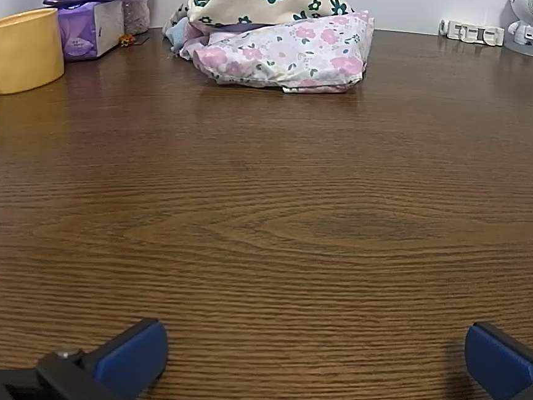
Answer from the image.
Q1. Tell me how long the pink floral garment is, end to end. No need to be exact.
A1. 0.15 m.

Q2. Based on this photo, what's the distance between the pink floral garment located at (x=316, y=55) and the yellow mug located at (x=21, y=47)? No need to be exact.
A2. 0.30 m.

